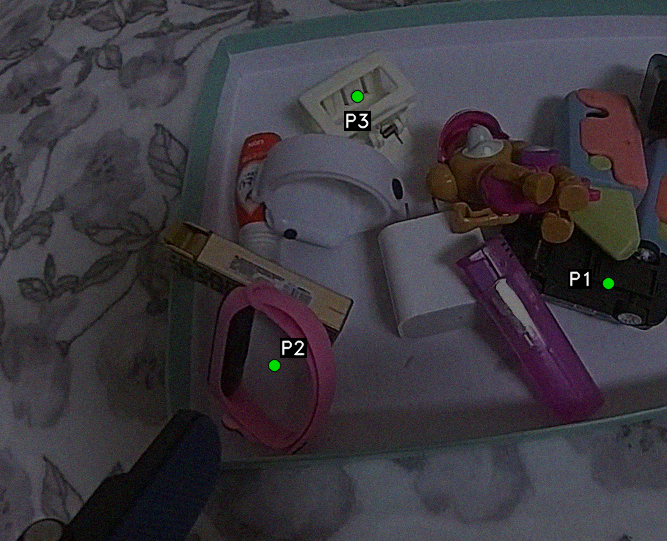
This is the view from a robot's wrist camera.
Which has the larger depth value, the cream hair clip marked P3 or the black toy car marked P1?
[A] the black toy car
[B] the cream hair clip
B
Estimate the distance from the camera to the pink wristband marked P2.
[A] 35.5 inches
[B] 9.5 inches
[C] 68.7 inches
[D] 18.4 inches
B
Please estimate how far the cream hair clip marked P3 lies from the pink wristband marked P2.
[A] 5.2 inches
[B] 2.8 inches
A
